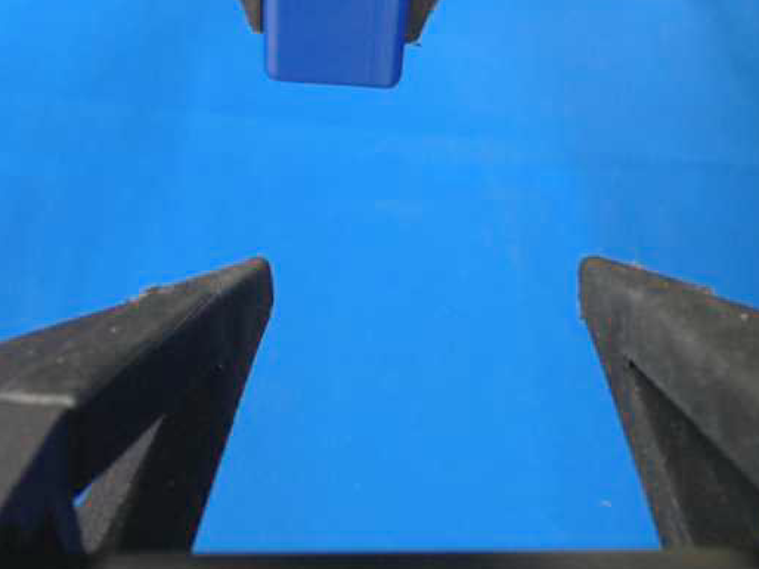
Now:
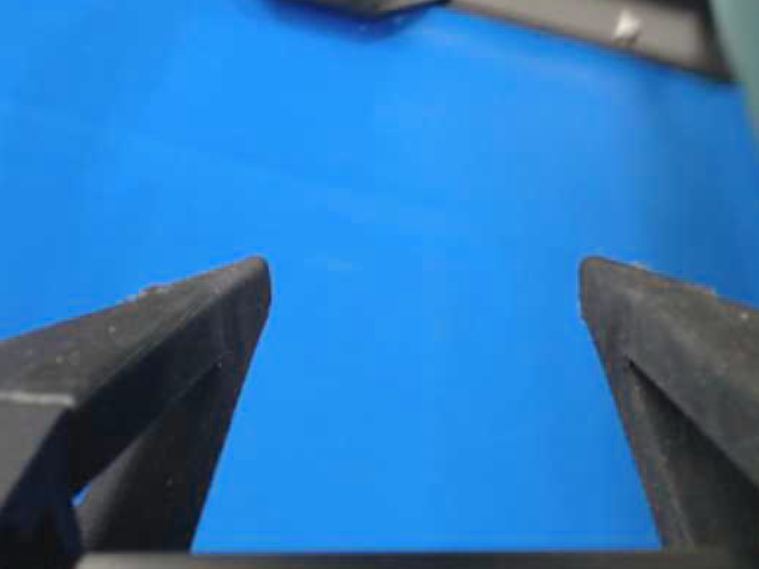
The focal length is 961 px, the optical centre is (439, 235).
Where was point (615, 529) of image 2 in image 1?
hidden
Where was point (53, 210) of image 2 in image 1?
[109, 196]
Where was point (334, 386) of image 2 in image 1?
[407, 332]
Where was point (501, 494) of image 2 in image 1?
[591, 418]
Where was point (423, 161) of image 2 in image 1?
[471, 95]
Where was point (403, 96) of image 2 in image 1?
[444, 33]
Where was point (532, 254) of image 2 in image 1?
[596, 173]
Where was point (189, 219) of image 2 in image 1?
[243, 186]
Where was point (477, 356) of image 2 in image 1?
[551, 284]
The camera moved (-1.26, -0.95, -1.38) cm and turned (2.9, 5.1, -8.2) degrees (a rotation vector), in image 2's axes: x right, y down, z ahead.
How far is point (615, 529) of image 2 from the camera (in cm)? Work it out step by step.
In image 1: hidden, so can't triangulate
Estimated depth ≈ 46.7 cm
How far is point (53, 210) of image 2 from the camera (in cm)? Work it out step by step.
In image 1: (109, 196)
Lens distortion: small
Without the rotation = (109, 196) rotated by (-2.9, -5.1, 8.2) degrees = (17, 190)
Parallax in x = 17 − 53 = -36 px
Pixels from centre = 17 − 439 = -422 px
Depth = (focal length × move right − pixels from centre × move ahead) / parallax = (961 × (-1.26) − (-422) × (-1.38)) / (-36) = (-1210.86 − 582.36) / (-36) = -1793.22 / (-36) = 49.8 cm
